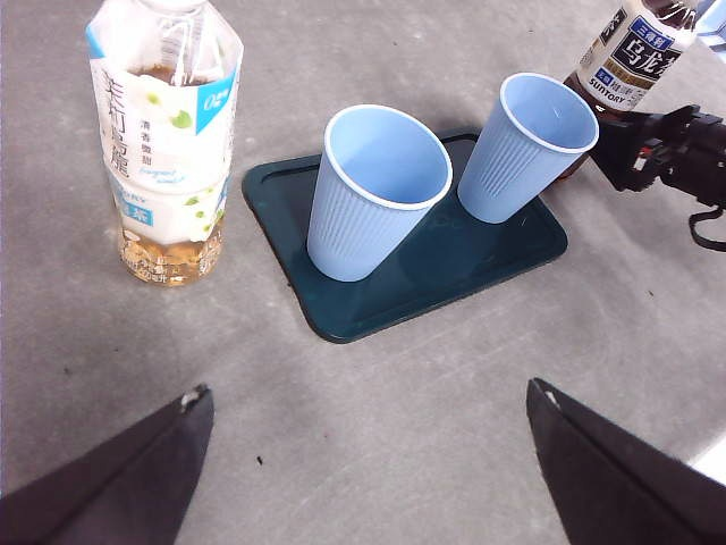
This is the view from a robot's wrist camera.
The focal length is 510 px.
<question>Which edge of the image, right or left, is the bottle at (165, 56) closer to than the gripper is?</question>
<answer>Left.</answer>
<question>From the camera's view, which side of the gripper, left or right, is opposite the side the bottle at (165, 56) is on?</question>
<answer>Right.</answer>
